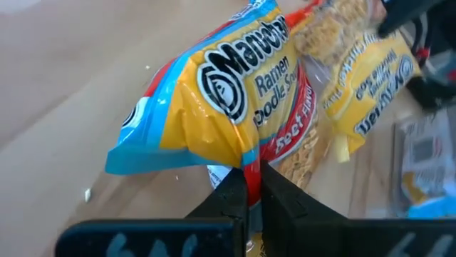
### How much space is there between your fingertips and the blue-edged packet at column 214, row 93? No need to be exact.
5cm.

